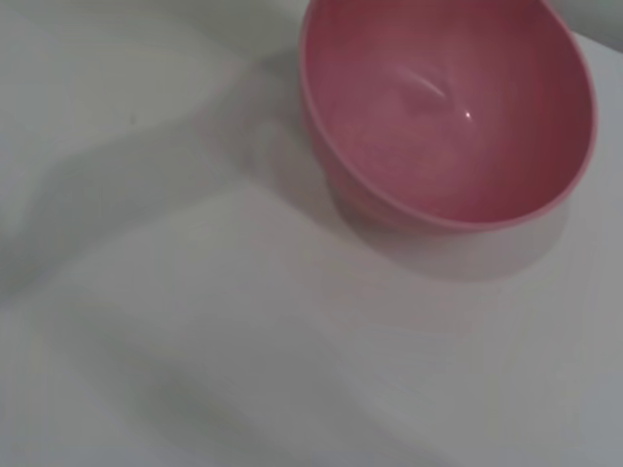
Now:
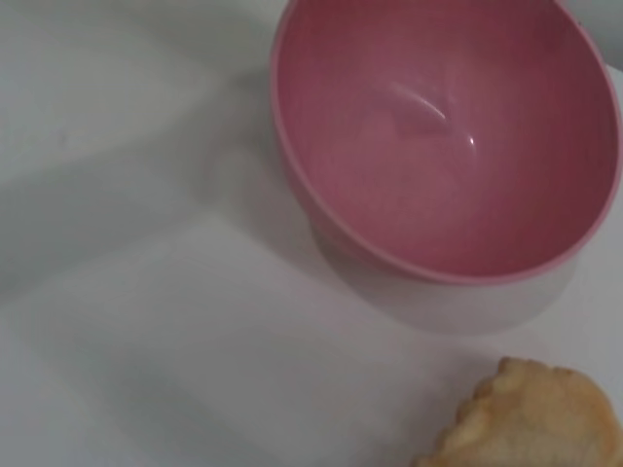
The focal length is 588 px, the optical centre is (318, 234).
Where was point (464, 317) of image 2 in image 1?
[487, 273]
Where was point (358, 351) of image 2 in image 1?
[394, 300]
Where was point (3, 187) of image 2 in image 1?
[86, 158]
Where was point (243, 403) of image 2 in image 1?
[297, 340]
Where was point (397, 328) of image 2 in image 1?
[428, 281]
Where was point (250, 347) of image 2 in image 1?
[302, 295]
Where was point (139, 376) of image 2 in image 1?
[210, 316]
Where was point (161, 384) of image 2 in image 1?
[228, 323]
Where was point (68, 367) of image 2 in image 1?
[150, 307]
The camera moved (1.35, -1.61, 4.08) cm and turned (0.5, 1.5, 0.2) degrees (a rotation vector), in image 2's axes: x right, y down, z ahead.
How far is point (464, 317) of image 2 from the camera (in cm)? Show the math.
Match in image 1: (487, 273)
Lens distortion: small
With the camera's turn undone = (487, 273) rotated by (-0.5, -1.5, -0.2) degrees = (471, 277)
Shift in y = 277 - 317 = -40 px
Pixels from centre = 277 - 234 = 43 px
Depth = (focal length × move down - pixels from centre × move ahead) / shift = (588 × (-1.61) - 43 × 4.08) / (-40) = (-946.68 - 175.44) / (-40) = -1122.12 / (-40) = 28.1 cm
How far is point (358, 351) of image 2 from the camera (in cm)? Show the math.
Match in image 1: (394, 300)
Lens distortion: small
With the camera's turn undone = (394, 300) rotated by (-0.5, -1.5, -0.2) degrees = (379, 305)
Shift in y = 305 - 351 = -46 px
Pixels from centre = 305 - 234 = 71 px
Depth = (focal length × move down - pixels from centre × move ahead) / shift = (588 × (-1.61) - 71 × 4.08) / (-46) = (-946.68 - 289.68) / (-46) = -1236.36 / (-46) = 26.9 cm
